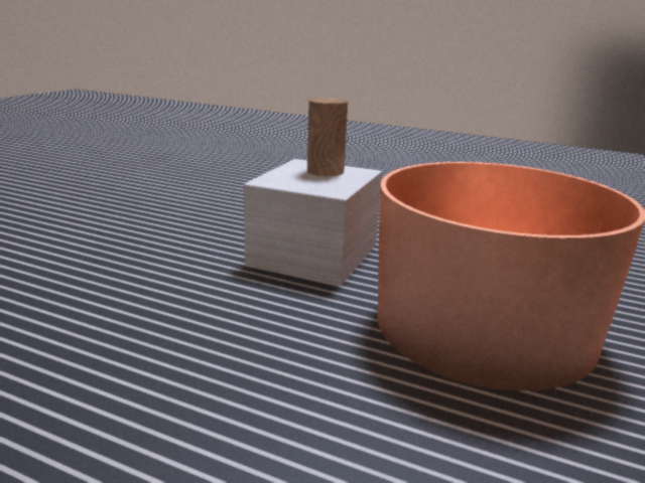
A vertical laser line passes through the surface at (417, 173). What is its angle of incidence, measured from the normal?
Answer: 88 deg
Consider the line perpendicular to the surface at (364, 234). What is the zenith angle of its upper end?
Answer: 90 deg
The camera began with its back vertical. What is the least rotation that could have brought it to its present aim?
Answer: 22 deg
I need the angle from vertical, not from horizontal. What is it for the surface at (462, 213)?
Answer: 3 deg
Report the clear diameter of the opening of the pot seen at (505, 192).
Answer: 11.4 cm
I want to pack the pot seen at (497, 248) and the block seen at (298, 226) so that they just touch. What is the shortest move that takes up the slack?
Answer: 2.6 cm
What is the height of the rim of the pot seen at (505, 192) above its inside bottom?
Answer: 7.0 cm
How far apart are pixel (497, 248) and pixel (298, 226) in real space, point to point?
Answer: 13.9 cm
